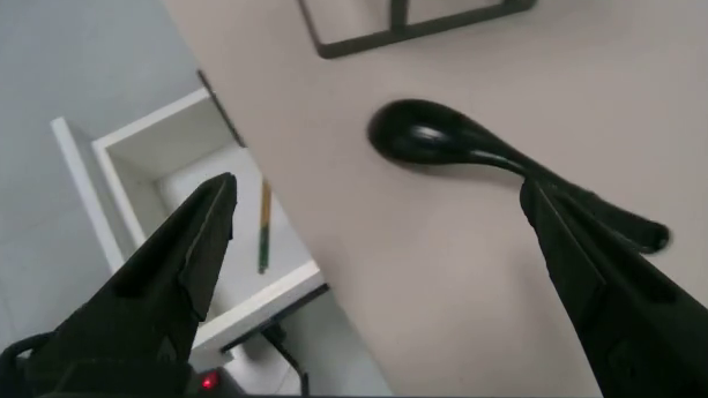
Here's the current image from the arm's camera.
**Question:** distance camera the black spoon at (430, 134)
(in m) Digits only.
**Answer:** 0.184

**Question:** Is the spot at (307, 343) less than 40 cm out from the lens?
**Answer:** no

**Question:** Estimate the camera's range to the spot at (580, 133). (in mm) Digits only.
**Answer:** 195

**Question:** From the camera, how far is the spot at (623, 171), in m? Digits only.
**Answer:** 0.188

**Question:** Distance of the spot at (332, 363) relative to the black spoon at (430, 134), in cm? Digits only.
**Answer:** 80.1

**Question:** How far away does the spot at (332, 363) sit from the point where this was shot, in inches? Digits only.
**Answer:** 34.1

